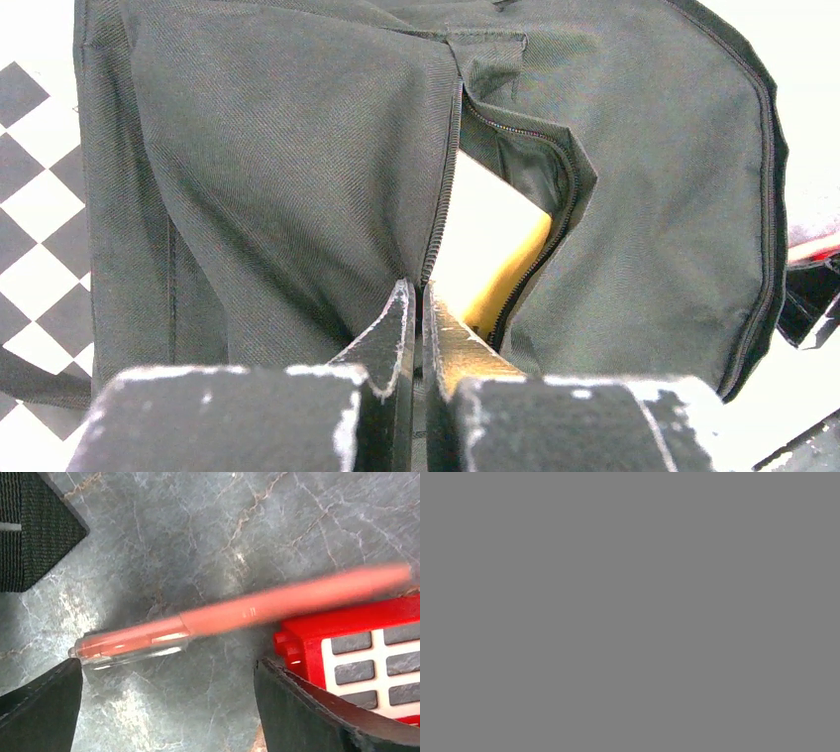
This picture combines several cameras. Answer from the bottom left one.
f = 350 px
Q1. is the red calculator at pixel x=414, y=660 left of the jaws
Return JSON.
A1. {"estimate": false}

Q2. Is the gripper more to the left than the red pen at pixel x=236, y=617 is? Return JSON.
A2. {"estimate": true}

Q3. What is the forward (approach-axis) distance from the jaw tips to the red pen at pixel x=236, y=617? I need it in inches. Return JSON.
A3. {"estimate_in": 0.6}

